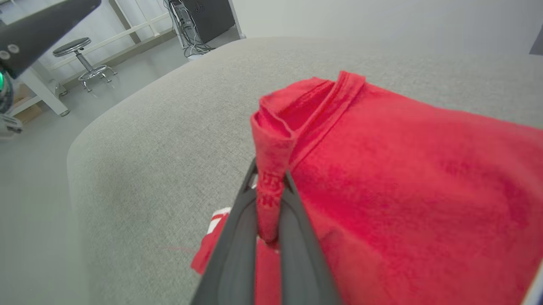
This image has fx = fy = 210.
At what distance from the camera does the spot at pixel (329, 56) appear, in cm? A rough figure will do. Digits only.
32
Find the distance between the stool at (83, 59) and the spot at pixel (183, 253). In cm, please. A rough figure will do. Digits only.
284
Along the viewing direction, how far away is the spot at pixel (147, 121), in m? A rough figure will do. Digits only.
0.30
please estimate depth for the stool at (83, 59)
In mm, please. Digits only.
2057
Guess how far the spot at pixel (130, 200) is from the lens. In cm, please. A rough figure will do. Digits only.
20
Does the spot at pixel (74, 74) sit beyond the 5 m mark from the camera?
Nope.
